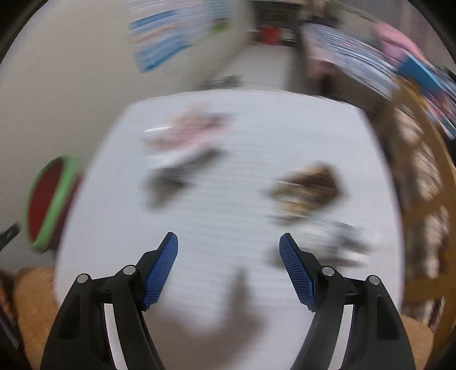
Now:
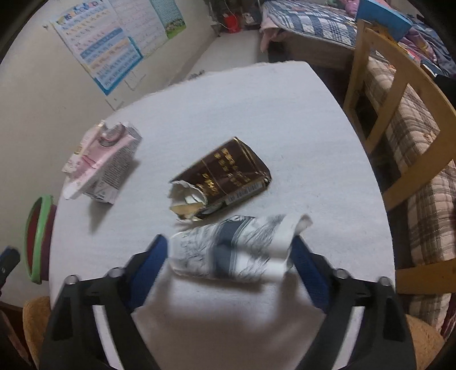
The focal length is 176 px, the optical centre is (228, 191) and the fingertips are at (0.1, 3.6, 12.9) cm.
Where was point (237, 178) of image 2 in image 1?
[331, 191]
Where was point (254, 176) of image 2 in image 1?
[338, 192]
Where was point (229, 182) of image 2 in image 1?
[326, 193]
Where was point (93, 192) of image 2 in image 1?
[176, 170]
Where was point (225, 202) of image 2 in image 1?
[319, 206]
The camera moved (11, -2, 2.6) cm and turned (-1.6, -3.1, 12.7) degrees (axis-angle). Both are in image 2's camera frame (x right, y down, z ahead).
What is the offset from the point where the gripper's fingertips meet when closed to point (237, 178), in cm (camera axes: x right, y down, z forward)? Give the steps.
Same point in image 1: (331, 191)
Lens distortion: too large to triangulate
Depth: about 14.7 cm
Right of the camera = (x - centre x) * depth / focal length = (237 - 228) * 14.7 / 176 = 0.8 cm
Down from the camera = (y - centre y) * depth / focal length = (178 - 191) * 14.7 / 176 = -1.1 cm
Offset = (right, down, depth) - fingertips = (0.8, -1.1, 14.7) - (0.1, 3.6, 12.9) = (0.7, -4.7, 1.8) cm
Between the fingers? no
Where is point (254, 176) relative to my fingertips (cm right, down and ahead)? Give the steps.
Same point in image 1: (338, 192)
Lens distortion: too large to triangulate
Depth: about 14.3 cm
Right of the camera = (x - centre x) * depth / focal length = (254 - 228) * 14.3 / 176 = 2.1 cm
Down from the camera = (y - centre y) * depth / focal length = (176 - 191) * 14.3 / 176 = -1.2 cm
Offset = (right, down, depth) - fingertips = (2.1, -1.2, 14.3) - (0.1, 3.6, 12.9) = (2.0, -4.8, 1.4) cm
Between the fingers? no
